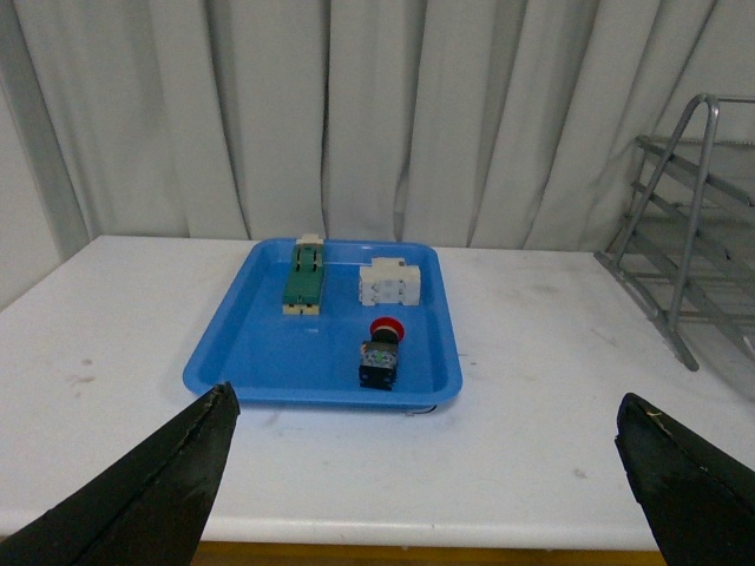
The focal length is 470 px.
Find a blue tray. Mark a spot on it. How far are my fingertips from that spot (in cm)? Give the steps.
Where the fingertips would meet: at (418, 389), depth ≈ 10.2 cm
Blue tray: at (295, 354), depth ≈ 51.8 cm
Forward = object depth - fingertip depth = 51.8 - 10.2 = 41.6 cm
Right of the fingertips ≈ -9.9 cm
Down from the fingertips ≈ 4.9 cm
Straight-line distance = √(forward² + right² + down²) = √(41.6² + (-9.9)² + 4.9²) = 43.0 cm
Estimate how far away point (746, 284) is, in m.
0.51
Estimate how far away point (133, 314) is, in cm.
57.8
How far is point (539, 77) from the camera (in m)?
0.60
